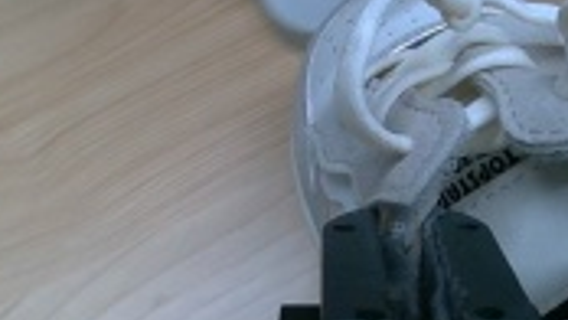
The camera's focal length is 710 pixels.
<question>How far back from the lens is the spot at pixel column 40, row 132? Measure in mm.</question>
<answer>240 mm.</answer>
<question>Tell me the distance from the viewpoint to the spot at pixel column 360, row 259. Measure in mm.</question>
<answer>91 mm.</answer>
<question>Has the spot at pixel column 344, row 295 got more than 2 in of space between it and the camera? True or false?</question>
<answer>True.</answer>
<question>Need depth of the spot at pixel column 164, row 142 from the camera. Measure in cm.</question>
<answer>23.1 cm.</answer>
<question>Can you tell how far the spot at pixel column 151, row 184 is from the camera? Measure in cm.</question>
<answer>22.4 cm.</answer>
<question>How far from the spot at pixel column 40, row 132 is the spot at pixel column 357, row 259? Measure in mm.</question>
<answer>176 mm.</answer>
